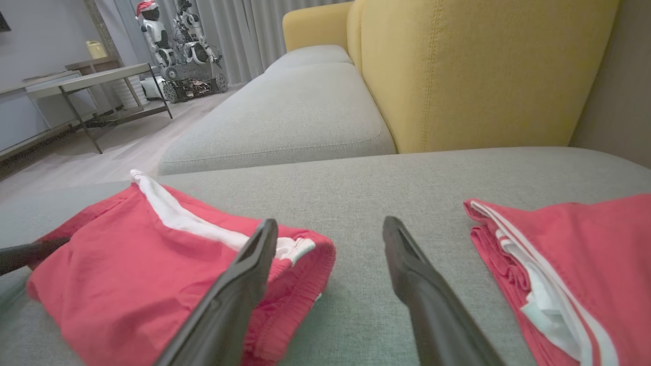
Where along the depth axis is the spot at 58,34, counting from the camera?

244.4 centimetres

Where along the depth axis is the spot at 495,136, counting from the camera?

46.7 centimetres

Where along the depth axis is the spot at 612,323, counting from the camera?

12.1 centimetres

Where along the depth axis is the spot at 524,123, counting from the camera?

45.4 centimetres

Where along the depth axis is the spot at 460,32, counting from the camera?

40.0 centimetres

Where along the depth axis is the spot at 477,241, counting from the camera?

20.7 centimetres

